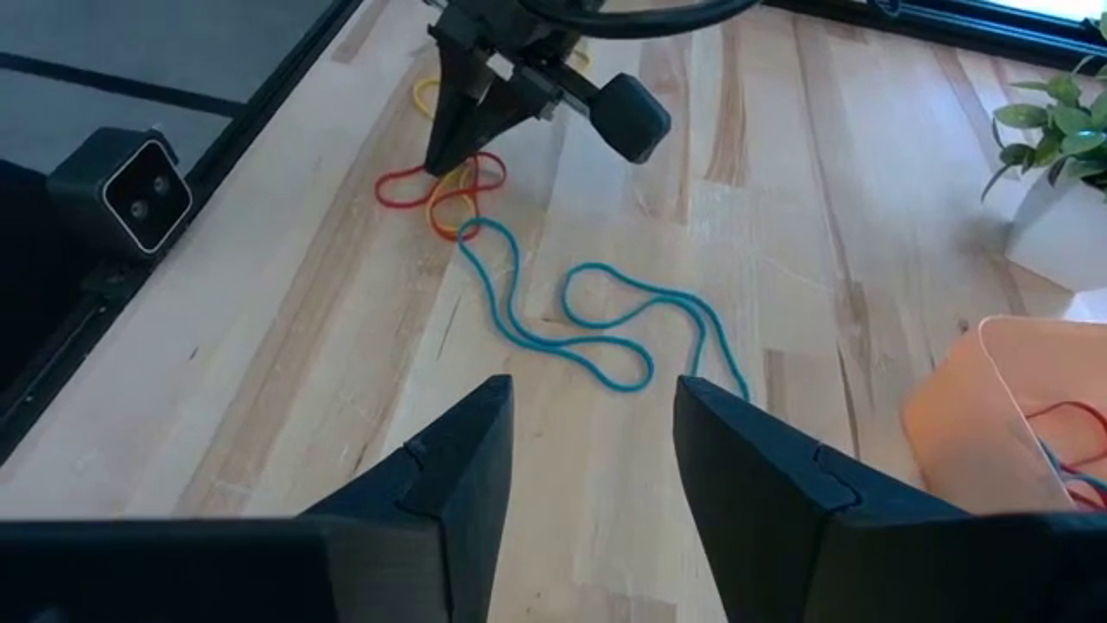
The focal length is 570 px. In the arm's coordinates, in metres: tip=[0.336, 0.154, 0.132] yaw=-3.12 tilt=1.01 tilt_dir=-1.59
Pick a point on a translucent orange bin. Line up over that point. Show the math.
Translucent orange bin: at (1024, 364)
Going straight down, the gripper lands at: (551, 572)
Gap right in the picture ≈ 0.234 m
Gap up in the picture ≈ 0.095 m
Picture right, in the arm's axes = (cos(yaw), sin(yaw)) = (cos(-3.12), sin(-3.12)) = (-1.000, -0.022)
Picture up, in the arm's axes = (-sin(yaw), cos(yaw)) = (0.022, -1.000)
Move = gap right × picture right + gap up × picture up = 0.234 × (-1.000, -0.022) + 0.095 × (0.022, -1.000) = (-0.232, -0.100) m
Target = tip + move = (0.336, 0.154) + (-0.232, -0.100) = (0.104, 0.054) m
Distance to move = √((-0.232)² + (-0.100)²) = 0.253 m
Already lined up (within 0.02 m)? 0.253 ≥ 0.02, so no
